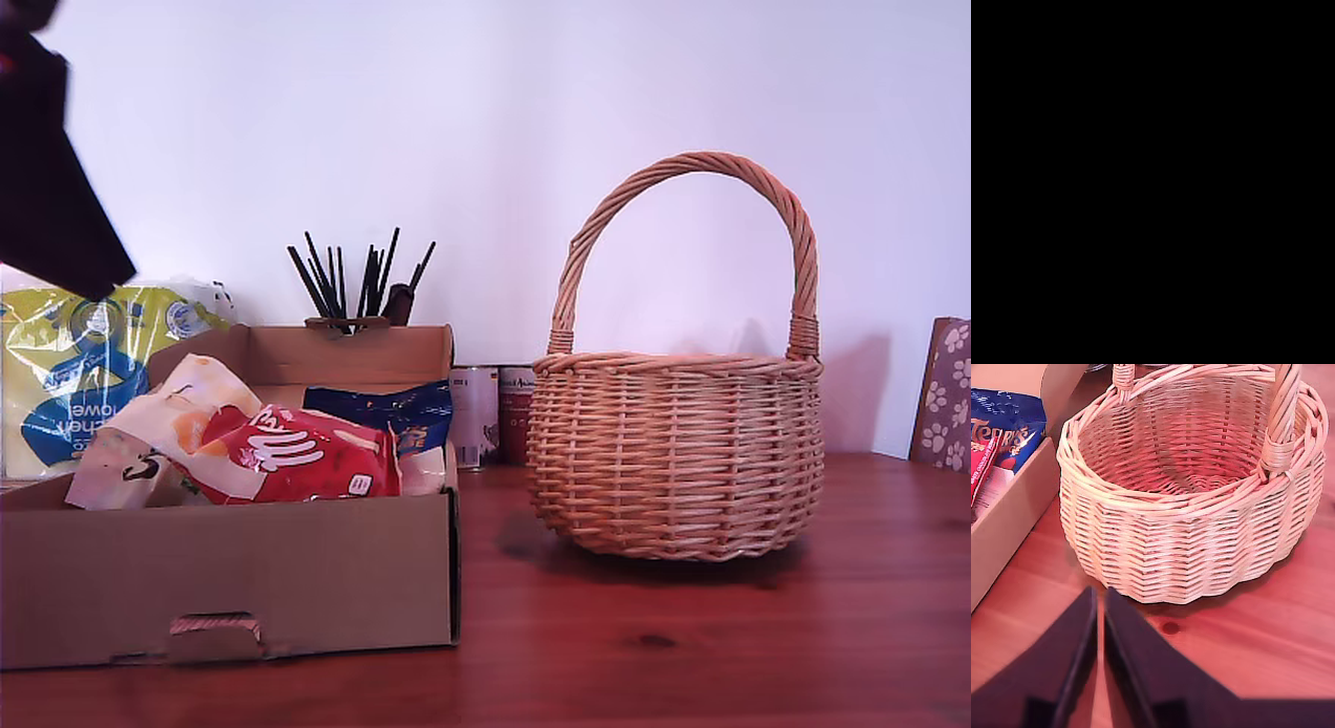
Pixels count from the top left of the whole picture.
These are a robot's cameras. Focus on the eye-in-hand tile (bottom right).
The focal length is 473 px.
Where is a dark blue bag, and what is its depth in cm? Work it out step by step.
Location: (1004, 429)
Edge pixels: (1000, 465), (1007, 392)
Size in the image = √((1007 − 1000)² + (465 − 392)²) = 73 px
Real size ≈ 7.6 cm
Depth = focal length × real size ÷ size in the image = 473 × 7.6 ÷ 73 = 49.2 cm
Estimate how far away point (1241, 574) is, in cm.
37.0
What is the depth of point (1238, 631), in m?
0.367
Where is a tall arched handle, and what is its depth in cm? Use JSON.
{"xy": [1281, 384], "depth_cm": 27.2}
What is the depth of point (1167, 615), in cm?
38.7
